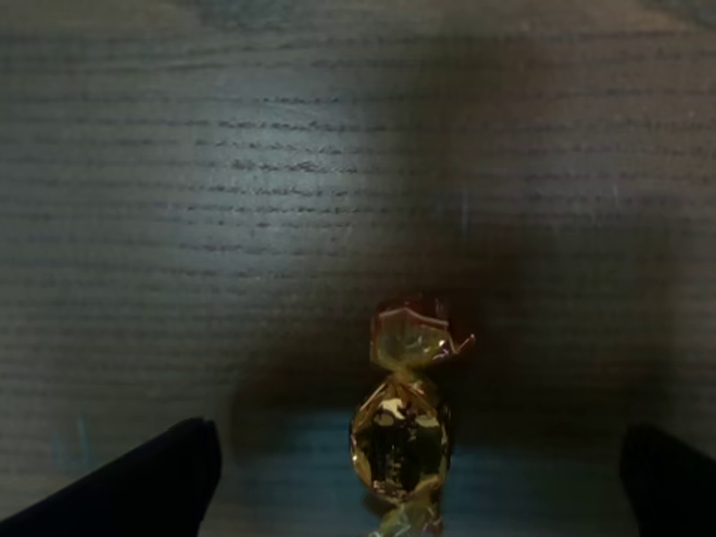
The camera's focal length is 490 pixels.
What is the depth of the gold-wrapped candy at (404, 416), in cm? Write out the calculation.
Actual span ≈ 1.8 cm
Edges: (358, 408), (448, 425)
Apparent span = √((448 - 358)² + (425 - 408)²) = 92 px
Depth = focal length × actual span / apparent span = 490 × 1.8 / 92 = 9.6 cm
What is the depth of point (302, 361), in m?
0.105
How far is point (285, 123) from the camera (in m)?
0.097
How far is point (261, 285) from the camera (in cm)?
10.3
